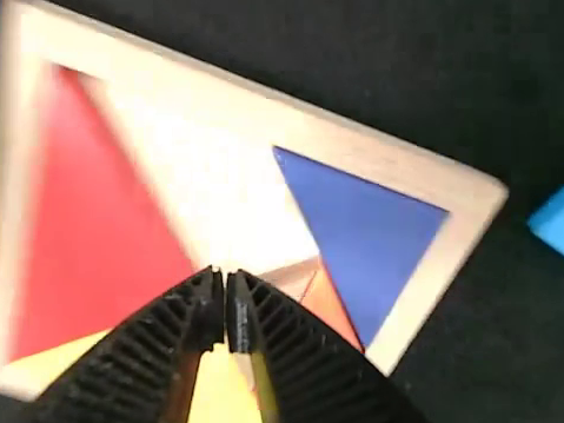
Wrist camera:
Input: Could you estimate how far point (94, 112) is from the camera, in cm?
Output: 13.8 cm
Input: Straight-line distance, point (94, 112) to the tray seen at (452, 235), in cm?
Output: 10.1 cm
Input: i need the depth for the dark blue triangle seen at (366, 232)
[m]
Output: 0.148 m
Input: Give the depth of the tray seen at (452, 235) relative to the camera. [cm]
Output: 14.8 cm
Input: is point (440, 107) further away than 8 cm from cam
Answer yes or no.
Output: Yes
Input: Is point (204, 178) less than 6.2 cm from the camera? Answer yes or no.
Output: No
